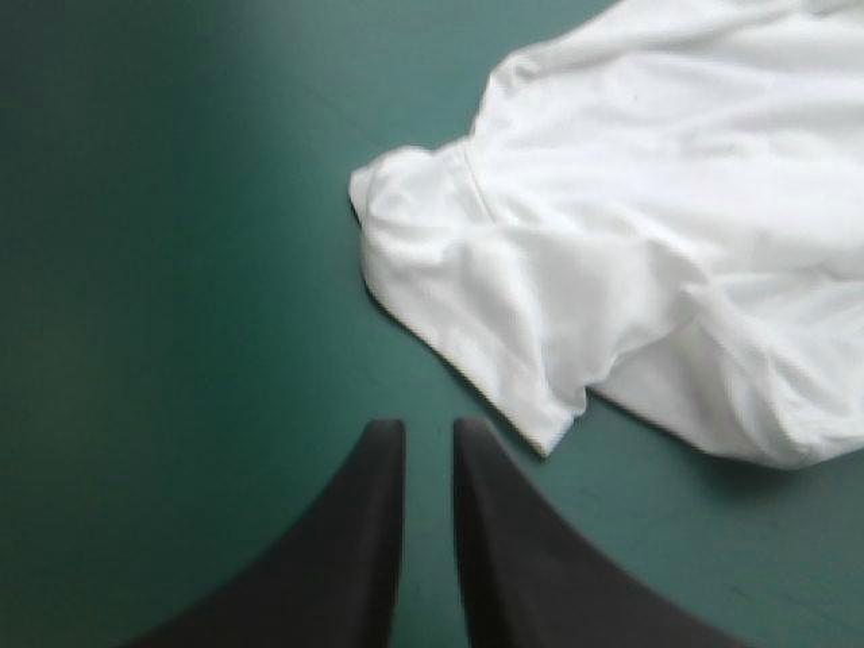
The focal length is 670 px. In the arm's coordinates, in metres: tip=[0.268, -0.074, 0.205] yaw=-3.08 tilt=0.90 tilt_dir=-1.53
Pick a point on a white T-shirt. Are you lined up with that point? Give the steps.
White T-shirt: pixel (697, 219)
Where the gripper would land if lowered straight down: (424, 577)
Offset right in the picture ≈ 0.132 m
Offset up in the picture ≈ 0.154 m
Picture right, in the arm's axes = (cos(yaw), sin(yaw)) = (cos(-3.08), sin(-3.08)) = (-0.998, -0.062)
Picture up, in the arm's axes = (-sin(yaw), cos(yaw)) = (0.062, -0.998)
Move = offset right × picture right + offset up × picture up = 0.132 × (-0.998, -0.062) + 0.154 × (0.062, -0.998) = (-0.122, -0.162) m
Goal = tip + move = (0.268, -0.074) + (-0.122, -0.162) = (0.146, -0.236) m
Distance to move = √((-0.122)² + (-0.162)²) = 0.203 m
Lined up (within 0.02 m)? 0.203 ≥ 0.02, so no
